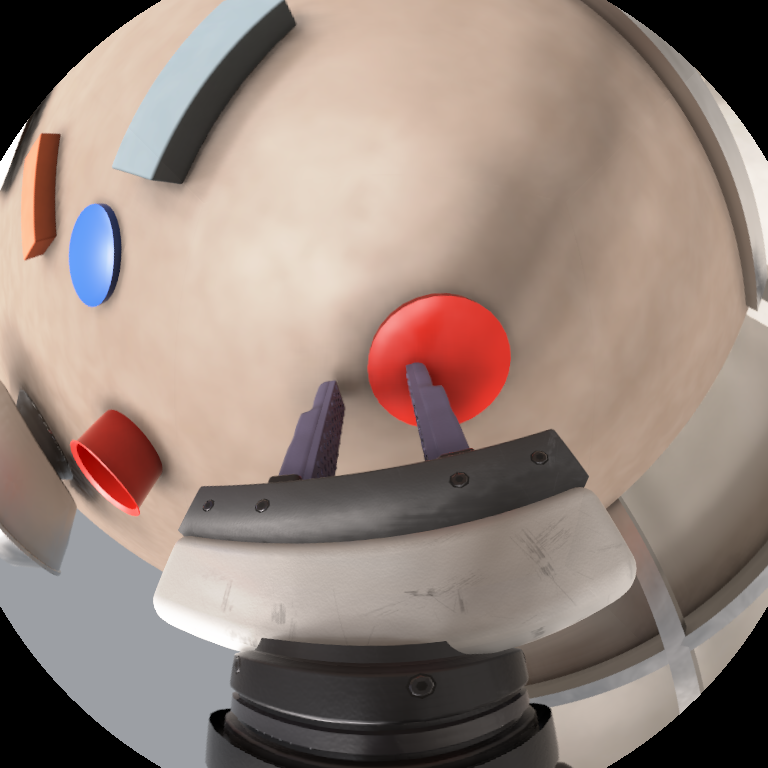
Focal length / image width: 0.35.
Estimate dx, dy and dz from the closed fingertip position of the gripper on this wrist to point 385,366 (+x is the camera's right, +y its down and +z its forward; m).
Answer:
(0.006, -0.012, -0.005)

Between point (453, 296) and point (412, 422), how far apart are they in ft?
0.269

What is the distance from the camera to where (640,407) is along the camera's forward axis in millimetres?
180

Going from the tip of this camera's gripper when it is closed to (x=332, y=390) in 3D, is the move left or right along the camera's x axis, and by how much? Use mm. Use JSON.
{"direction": "left", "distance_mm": 21}

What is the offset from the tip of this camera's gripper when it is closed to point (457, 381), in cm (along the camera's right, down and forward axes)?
(4.9, -0.3, 0.0)

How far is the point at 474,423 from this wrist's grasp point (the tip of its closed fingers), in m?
0.080

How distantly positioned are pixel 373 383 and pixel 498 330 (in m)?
0.078

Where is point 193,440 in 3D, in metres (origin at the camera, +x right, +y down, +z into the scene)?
(-0.169, 0.050, 0.192)

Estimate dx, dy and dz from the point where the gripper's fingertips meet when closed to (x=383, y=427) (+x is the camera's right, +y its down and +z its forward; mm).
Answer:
(5, 28, 29)

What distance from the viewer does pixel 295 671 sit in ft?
0.065

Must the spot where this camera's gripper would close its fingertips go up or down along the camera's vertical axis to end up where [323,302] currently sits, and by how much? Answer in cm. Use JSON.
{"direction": "up", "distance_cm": 4.6}

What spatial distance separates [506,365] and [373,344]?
8.0 cm

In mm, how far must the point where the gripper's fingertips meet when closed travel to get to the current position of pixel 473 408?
65

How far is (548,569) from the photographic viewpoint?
0.105 ft

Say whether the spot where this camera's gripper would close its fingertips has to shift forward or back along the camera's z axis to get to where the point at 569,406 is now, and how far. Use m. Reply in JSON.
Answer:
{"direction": "forward", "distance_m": 0.023}

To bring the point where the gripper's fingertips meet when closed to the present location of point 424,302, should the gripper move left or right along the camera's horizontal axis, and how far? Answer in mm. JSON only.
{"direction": "right", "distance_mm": 26}

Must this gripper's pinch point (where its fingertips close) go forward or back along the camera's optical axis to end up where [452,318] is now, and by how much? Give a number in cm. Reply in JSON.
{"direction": "back", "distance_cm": 1.8}

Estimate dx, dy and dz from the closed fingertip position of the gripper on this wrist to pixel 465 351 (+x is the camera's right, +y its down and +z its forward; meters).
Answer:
(0.051, -0.020, -0.009)

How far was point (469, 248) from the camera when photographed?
0.124m

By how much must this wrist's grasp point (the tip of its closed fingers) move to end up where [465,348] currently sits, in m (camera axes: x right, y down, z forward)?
(0.051, -0.021, -0.010)
